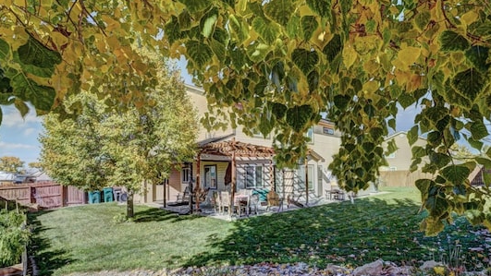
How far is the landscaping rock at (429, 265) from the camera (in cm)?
412.3
